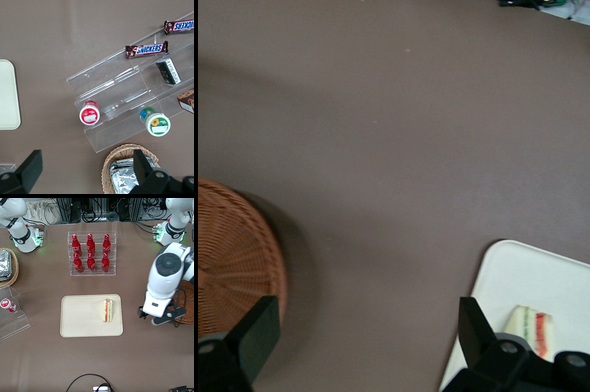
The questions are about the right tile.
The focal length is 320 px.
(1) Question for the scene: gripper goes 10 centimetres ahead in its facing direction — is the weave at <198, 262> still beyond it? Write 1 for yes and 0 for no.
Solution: 1
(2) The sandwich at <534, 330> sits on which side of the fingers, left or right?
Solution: I'd say right.
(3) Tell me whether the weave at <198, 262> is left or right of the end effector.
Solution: Left, judging by the image.
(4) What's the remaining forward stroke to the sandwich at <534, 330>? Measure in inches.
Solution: 9.4 inches forward.
